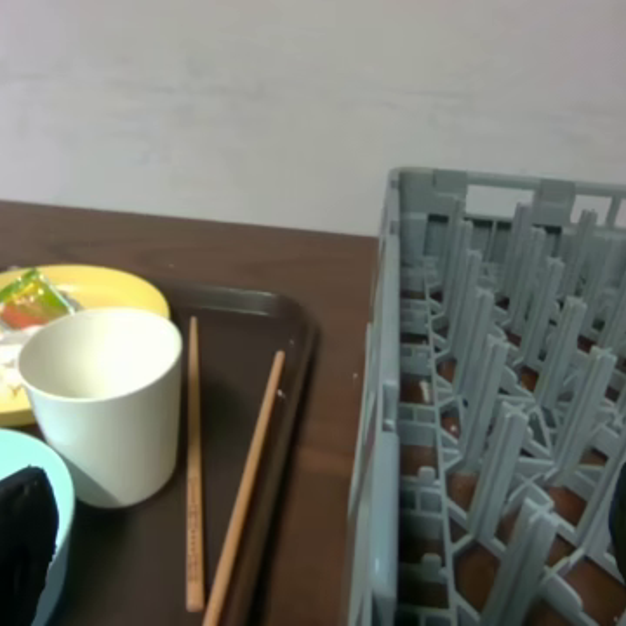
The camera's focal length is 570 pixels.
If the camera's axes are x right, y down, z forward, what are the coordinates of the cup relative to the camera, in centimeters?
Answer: (-12.0, 2.6, 30.8)
